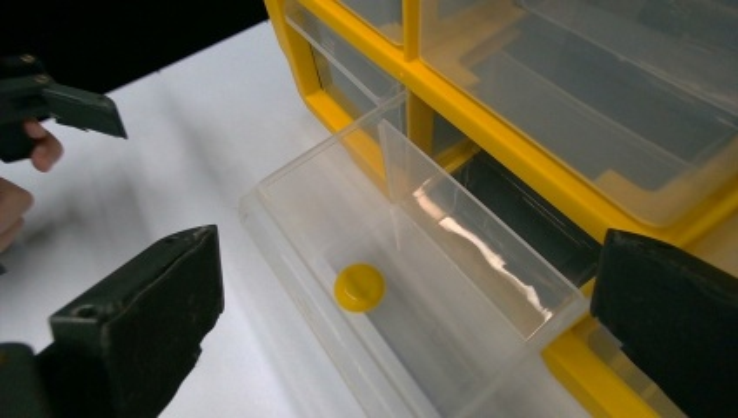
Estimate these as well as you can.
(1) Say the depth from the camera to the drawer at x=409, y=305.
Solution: From the viewpoint of this photo, the drawer at x=409, y=305 is 23.1 centimetres away.
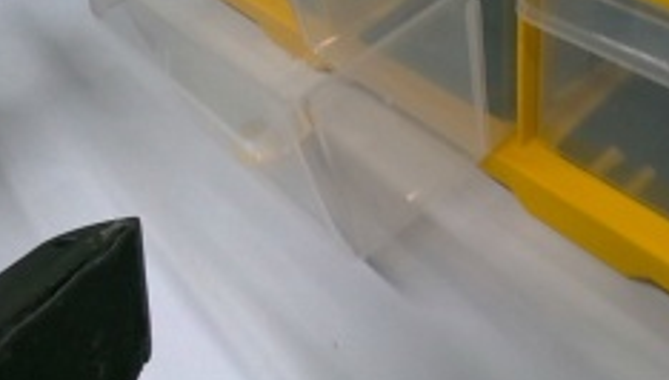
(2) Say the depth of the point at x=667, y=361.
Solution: From the viewpoint of this photo, the point at x=667, y=361 is 19.6 centimetres away.
